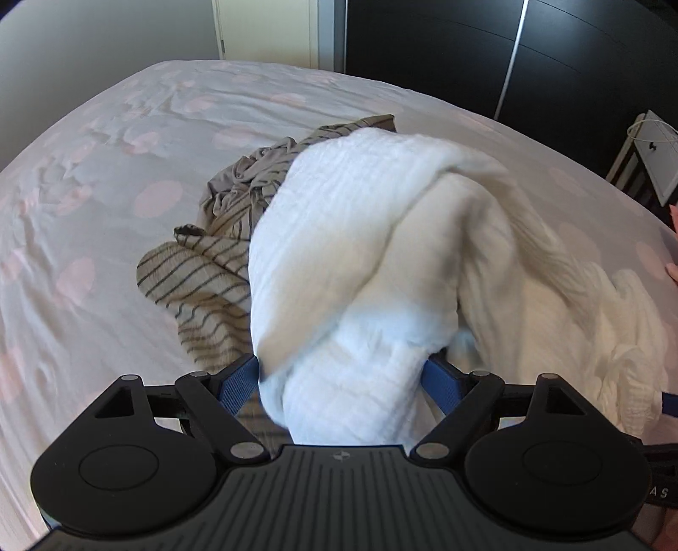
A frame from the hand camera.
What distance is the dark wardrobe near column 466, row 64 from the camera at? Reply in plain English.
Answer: I'd estimate 1.109 meters.
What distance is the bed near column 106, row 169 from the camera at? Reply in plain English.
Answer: I'd estimate 0.391 meters.
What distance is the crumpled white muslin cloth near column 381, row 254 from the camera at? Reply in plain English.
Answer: I'd estimate 0.129 meters.
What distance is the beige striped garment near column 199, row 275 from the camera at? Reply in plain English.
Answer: I'd estimate 0.221 meters.
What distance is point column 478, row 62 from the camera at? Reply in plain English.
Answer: I'd estimate 1.068 meters.
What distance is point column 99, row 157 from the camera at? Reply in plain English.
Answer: I'd estimate 0.417 meters.
